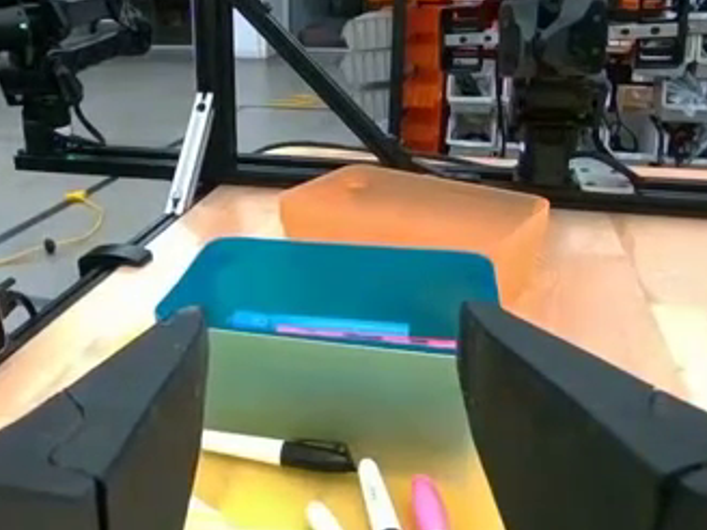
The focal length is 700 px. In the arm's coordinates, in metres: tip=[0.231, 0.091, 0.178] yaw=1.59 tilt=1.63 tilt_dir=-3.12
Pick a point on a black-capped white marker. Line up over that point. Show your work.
Black-capped white marker: pixel (311, 455)
Going straight down, the gripper lands: below the picture
Gap right in the picture: about 0.006 m
Gap up in the picture: about 0.190 m
Picture right, in the arm's axes = (cos(yaw), sin(yaw)) = (cos(1.59), sin(1.59)) = (-0.019, 1.000)
Picture up, in the arm's axes = (-sin(yaw), cos(yaw)) = (-1.000, -0.019)
Move = gap right * picture right + gap up * picture up = 0.006 * (-0.019, 1.000) + 0.190 * (-1.000, -0.019) = (-0.190, 0.002) m
Goal = tip + move = (0.231, 0.091) + (-0.190, 0.002) = (0.041, 0.093) m
Length of the move = sqrt((-0.190)^2 + 0.002^2) = 0.190 m
Lined up before moving (within 0.02 m)? 0.190 >= 0.02, so no
